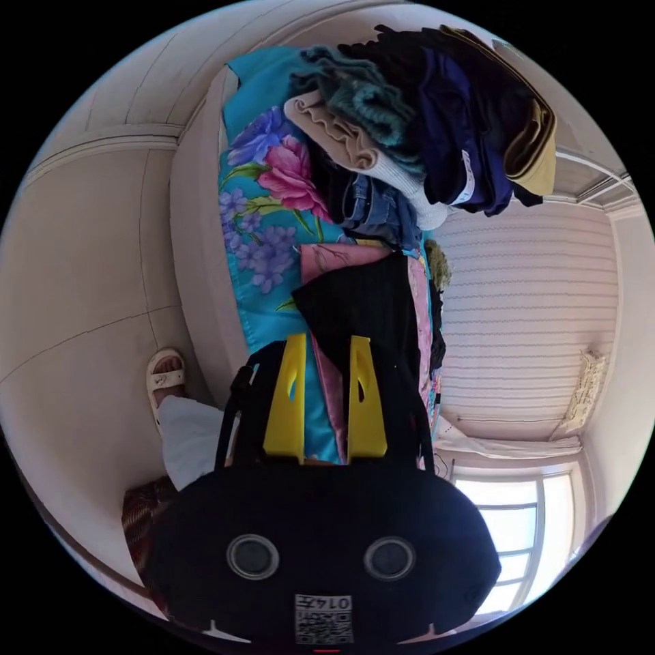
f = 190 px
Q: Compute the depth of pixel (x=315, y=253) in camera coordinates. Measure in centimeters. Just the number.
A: 21.8
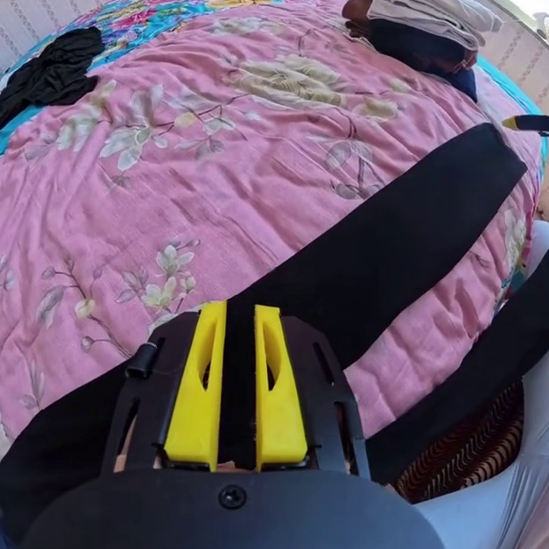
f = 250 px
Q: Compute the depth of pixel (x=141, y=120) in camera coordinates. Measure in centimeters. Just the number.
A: 35.2
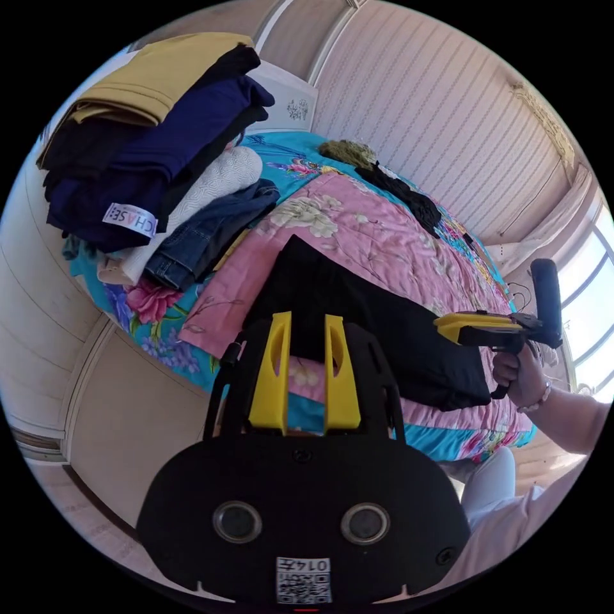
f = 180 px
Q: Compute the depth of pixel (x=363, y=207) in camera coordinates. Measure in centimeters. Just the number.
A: 59.7
